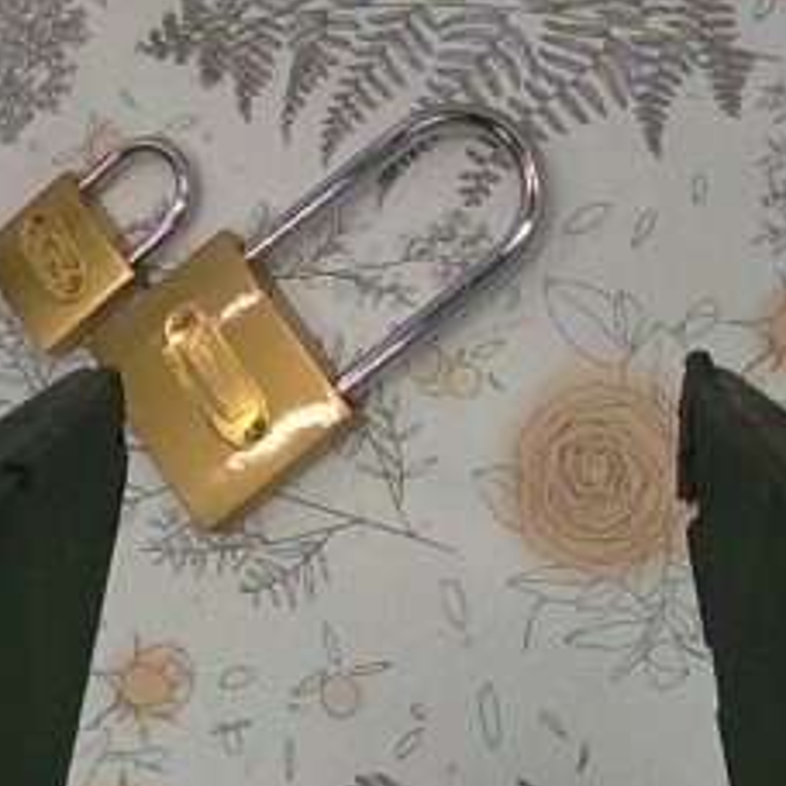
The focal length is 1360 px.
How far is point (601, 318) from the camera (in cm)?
30.3
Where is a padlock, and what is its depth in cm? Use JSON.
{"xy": [60, 274], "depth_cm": 33.7}
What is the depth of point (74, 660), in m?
0.128
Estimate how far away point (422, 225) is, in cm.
32.2
